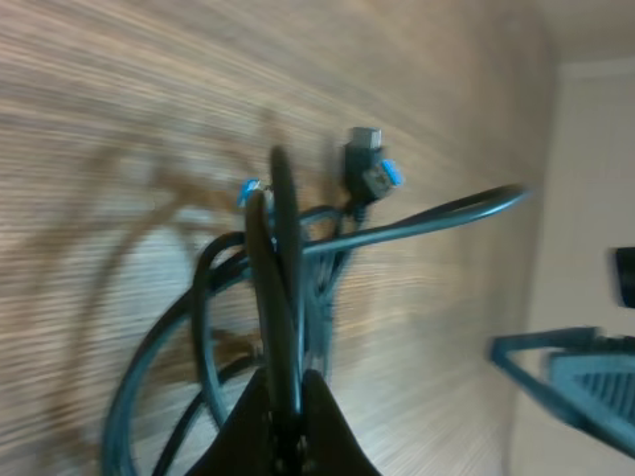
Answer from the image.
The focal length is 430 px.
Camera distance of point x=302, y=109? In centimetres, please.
22.9 cm
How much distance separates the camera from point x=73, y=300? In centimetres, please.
14.3 cm
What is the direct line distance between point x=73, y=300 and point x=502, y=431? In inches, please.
31.1 in
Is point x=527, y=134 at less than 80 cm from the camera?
yes
